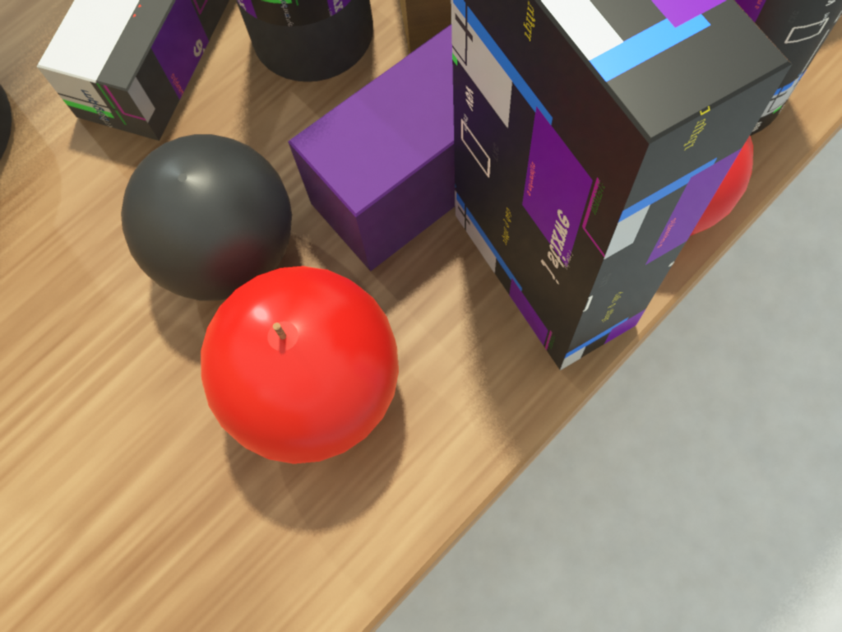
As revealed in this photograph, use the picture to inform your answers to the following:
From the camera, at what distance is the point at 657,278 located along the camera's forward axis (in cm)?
29.3

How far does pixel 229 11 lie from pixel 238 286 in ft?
0.542

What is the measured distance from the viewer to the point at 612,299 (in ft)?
0.930

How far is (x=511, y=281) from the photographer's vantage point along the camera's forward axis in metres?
0.340

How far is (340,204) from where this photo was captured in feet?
1.048

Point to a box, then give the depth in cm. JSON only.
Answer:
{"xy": [597, 146], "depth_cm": 20.1}

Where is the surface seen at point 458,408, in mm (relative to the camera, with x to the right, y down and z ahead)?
(15, 38, 340)

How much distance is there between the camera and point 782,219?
1.338 m

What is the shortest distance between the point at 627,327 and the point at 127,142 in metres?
0.243

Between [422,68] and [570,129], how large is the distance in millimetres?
137

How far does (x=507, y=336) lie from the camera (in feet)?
1.146

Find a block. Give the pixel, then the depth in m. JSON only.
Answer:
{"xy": [386, 155], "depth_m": 0.319}

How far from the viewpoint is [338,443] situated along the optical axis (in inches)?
11.62

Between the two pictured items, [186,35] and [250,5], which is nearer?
[250,5]

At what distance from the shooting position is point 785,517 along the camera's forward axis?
1.183m

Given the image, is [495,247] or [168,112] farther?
[168,112]

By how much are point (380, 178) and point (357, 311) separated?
0.056 metres

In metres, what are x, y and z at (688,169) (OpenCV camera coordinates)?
(0.066, -0.036, 0.207)

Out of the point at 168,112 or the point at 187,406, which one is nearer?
the point at 187,406
